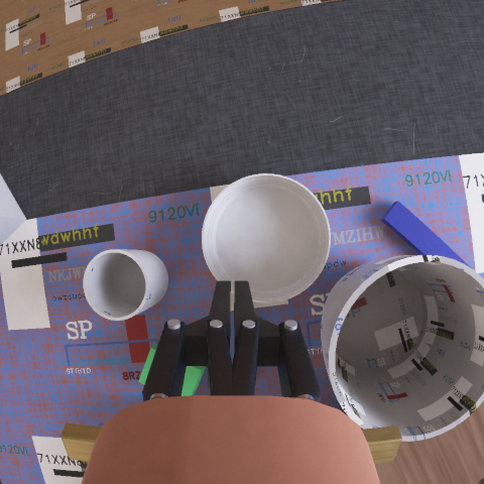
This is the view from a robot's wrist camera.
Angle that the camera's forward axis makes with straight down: 5 degrees
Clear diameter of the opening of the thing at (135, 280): 38 mm
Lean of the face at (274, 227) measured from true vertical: 90 degrees
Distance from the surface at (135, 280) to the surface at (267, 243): 93 mm
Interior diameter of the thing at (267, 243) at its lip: 75 mm
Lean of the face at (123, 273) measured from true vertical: 90 degrees
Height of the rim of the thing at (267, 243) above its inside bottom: 24 mm
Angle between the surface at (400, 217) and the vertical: 90 degrees
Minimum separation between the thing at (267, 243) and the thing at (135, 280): 32 mm
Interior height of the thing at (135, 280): 42 mm
